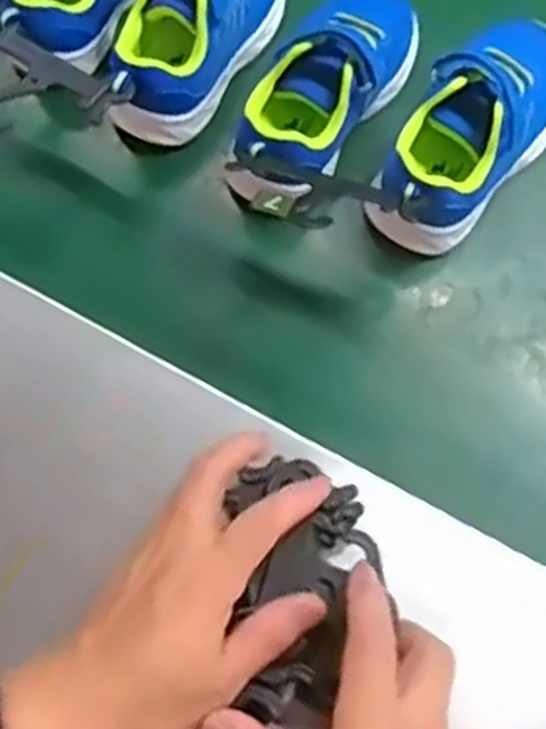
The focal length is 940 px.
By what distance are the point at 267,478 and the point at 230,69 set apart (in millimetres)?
268

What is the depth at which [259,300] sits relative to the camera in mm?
576

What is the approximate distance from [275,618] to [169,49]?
1.136 feet

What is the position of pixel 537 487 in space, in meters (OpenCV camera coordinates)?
(0.141, 0.064, 0.508)

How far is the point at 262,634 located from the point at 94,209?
0.302 meters

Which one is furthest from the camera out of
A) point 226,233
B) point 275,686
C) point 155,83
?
point 226,233

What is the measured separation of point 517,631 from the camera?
55.8 centimetres

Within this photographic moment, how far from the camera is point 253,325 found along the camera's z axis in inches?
22.37

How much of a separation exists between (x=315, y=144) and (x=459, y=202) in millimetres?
85

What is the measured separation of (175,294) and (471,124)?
203mm

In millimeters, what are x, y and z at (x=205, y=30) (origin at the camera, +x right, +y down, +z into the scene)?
(-39, -193, 525)

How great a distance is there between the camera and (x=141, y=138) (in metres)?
0.554

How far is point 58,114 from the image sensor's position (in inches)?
24.35

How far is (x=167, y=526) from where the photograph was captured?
41.3cm

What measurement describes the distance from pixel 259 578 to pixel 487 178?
24.4 centimetres

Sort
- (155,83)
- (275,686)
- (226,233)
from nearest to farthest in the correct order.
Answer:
(275,686)
(155,83)
(226,233)

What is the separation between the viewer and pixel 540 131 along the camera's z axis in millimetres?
542

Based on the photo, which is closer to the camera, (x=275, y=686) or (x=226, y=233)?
(x=275, y=686)

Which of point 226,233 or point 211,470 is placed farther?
point 226,233

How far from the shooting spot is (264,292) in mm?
578

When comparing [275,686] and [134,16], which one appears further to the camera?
[134,16]

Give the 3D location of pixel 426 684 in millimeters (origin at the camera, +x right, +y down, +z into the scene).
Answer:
(61, 125, 385)

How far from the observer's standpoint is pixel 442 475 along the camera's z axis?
51.5cm
